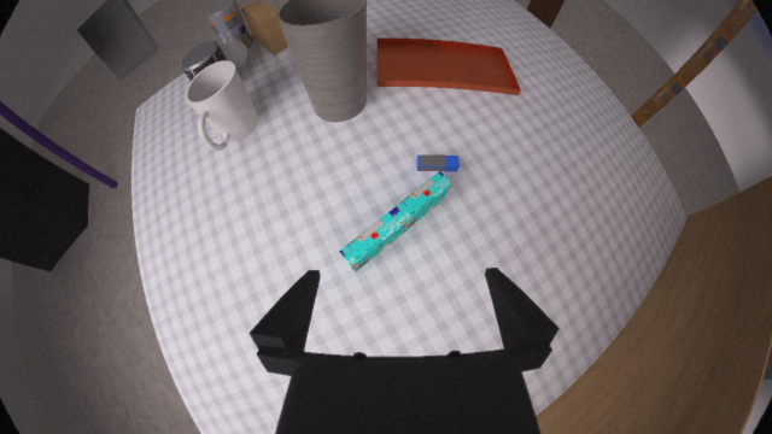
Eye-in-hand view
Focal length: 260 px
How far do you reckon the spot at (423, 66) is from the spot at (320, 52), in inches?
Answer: 9.4 inches.
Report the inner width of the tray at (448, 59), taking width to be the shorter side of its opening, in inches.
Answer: 4.8 inches.
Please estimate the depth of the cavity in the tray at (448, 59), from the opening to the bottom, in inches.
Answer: 0.5 inches.
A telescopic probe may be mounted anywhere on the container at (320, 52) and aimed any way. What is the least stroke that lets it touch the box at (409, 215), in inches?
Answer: 6.3 inches.
